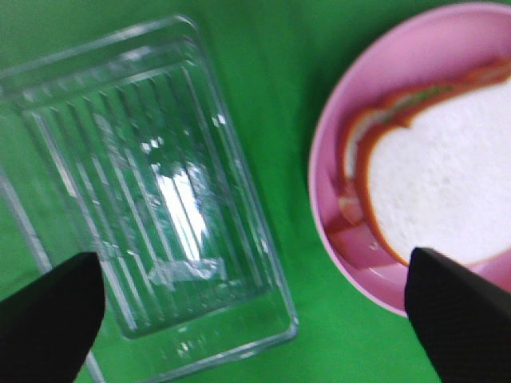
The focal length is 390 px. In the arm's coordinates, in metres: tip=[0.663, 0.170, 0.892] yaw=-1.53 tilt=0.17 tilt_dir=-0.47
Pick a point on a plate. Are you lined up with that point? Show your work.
Plate: at (449, 40)
Going straight down, the gripper lands at: (231, 170)
Error right in the image ~ 0.137 m
Error up in the image ~ 0.088 m
Image right, in the arm's axes = (cos(yaw), sin(yaw)) = (cos(-1.53), sin(-1.53)) = (0.041, -0.999)
Image up, in the arm's axes = (-sin(yaw), cos(yaw)) = (0.999, 0.041)
Move = error right * image right + error up * image up = 0.137 * (0.041, -0.999) + 0.088 * (0.999, 0.041) = (0.094, -0.133) m
Goal = tip + move = (0.663, 0.170) + (0.094, -0.133) = (0.757, 0.037) m
Distance to move = sqrt(0.094**2 + (-0.133)**2) = 0.163 m
Lined up (within 0.02 m)? 0.163 >= 0.02, so no
